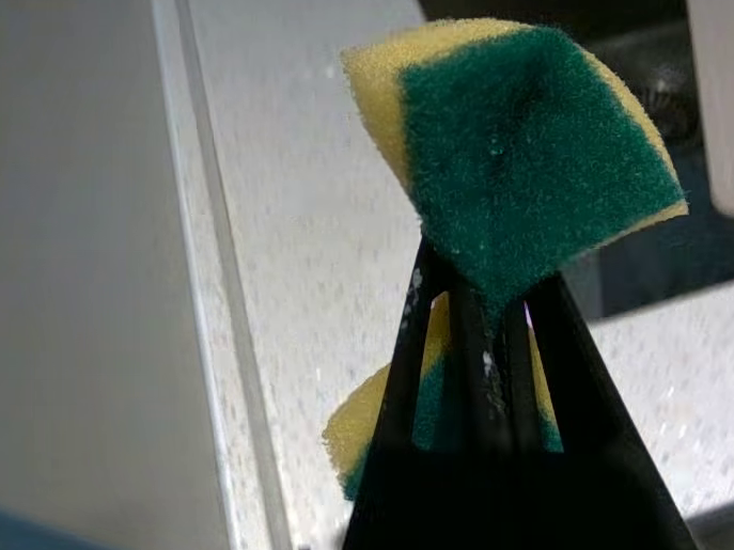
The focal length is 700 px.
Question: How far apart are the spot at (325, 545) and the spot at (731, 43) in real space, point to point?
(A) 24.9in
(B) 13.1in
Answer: B

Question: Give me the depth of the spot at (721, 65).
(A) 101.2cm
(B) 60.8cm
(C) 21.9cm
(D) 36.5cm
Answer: D

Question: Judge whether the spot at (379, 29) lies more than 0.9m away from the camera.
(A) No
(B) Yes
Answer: A

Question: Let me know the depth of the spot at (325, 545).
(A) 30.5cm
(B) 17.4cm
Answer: A

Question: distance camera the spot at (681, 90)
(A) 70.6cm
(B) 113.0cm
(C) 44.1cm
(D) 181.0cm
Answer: A

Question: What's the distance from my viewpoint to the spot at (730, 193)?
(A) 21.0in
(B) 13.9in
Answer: B

